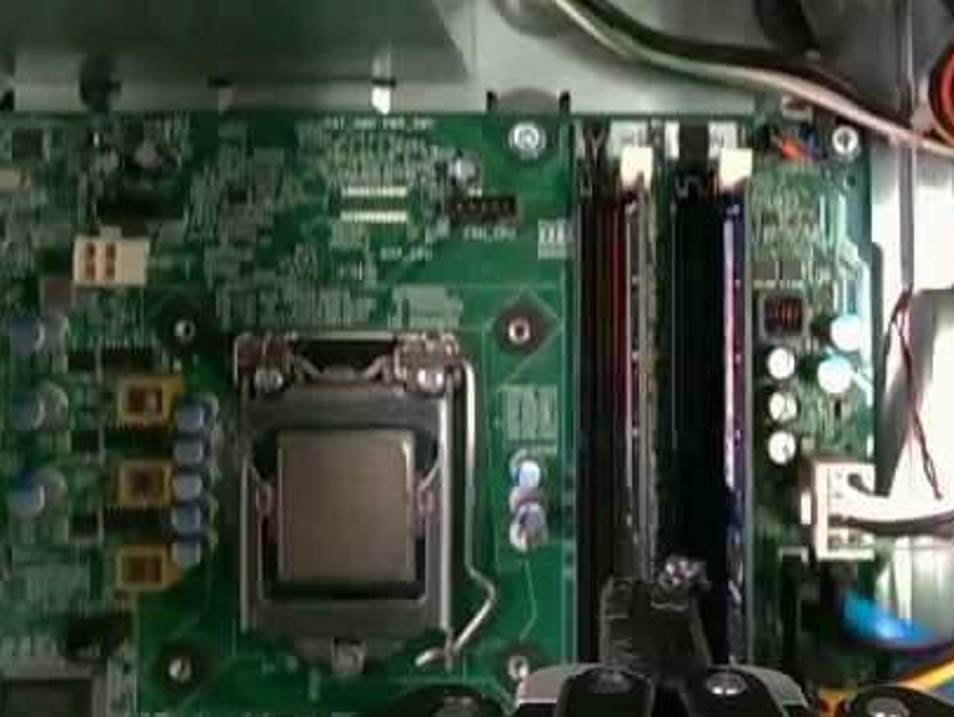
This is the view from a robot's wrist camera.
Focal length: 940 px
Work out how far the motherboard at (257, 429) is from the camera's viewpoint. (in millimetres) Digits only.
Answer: 203
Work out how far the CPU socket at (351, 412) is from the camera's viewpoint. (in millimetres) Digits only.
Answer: 204
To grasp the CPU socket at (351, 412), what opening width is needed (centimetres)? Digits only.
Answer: 4.5
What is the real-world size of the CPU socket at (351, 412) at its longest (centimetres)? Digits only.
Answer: 6.7
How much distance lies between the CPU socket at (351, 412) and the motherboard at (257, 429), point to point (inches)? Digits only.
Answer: 0.8
